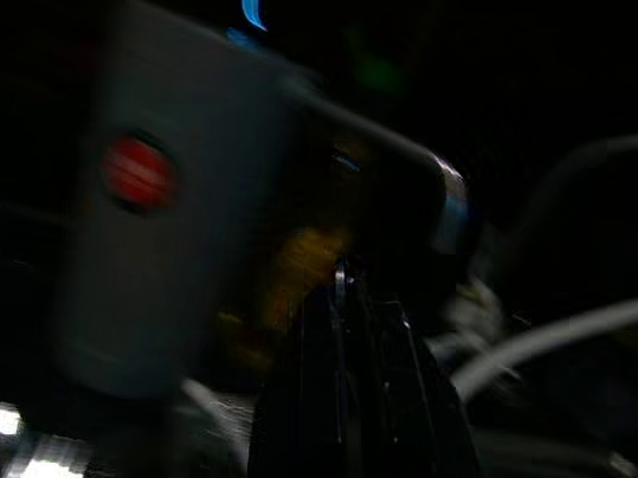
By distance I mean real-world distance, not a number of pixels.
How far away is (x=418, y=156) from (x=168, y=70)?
137mm

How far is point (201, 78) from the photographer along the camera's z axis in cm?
25.2

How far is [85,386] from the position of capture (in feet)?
1.059

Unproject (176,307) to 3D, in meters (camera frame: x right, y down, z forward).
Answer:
(-0.092, 0.044, 0.315)

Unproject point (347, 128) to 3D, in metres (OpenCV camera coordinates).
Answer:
(0.015, -0.061, 0.264)

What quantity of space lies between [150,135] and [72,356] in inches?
6.51

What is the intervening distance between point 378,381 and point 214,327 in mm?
298

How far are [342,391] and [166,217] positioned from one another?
0.754 ft

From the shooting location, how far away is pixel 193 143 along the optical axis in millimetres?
265

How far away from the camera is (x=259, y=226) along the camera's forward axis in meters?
0.330

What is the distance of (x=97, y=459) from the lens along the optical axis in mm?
269

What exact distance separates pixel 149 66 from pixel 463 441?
24.6 centimetres

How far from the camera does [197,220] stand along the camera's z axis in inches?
11.31

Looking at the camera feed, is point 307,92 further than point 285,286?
No

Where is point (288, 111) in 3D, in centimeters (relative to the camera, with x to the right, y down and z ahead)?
(-1.8, -7.3, 27.5)

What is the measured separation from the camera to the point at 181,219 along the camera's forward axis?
11.17 inches

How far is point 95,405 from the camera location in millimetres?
314

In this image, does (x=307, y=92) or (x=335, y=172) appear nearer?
(x=307, y=92)

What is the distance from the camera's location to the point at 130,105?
26.3 cm

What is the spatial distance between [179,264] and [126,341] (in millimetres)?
67
